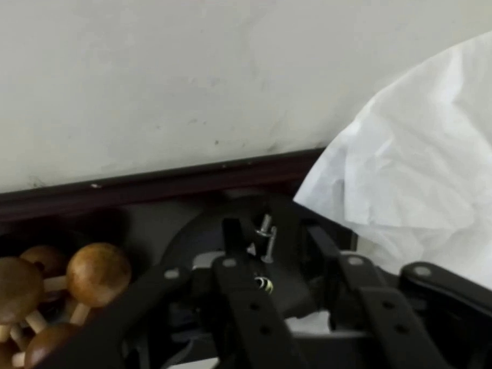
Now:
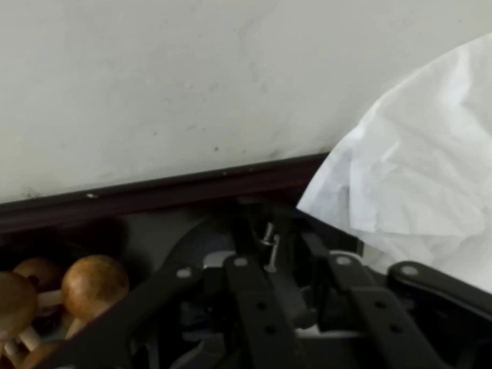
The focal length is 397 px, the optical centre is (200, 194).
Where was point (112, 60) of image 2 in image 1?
[117, 55]
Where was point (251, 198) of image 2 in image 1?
[249, 190]
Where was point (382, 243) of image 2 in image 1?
[376, 236]
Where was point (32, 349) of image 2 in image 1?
[38, 331]
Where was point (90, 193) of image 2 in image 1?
[94, 183]
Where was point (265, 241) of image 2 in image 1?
[262, 232]
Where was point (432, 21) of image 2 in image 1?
[427, 21]
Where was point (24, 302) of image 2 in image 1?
[31, 286]
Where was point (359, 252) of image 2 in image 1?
[354, 244]
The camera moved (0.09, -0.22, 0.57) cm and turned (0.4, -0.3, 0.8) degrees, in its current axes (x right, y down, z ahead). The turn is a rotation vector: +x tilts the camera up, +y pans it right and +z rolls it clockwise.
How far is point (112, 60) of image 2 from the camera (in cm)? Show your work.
Same point in image 1: (117, 55)
Lens distortion: small
With the camera's turn undone = (117, 55) rotated by (-0.4, 0.3, -0.8) degrees = (117, 59)
Shift in x = 117 − 112 = 5 px, too small to triangulate
Depth by eye ≈ 13.9 cm
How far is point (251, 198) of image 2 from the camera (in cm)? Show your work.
Same point in image 1: (249, 190)
Lens distortion: small
With the camera's turn undone = (249, 190) rotated by (-0.4, 0.3, -0.8) degrees = (251, 192)
Shift in y = 192 − 198 = -6 px, too small to triangulate
Depth by eye ≈ 16.5 cm
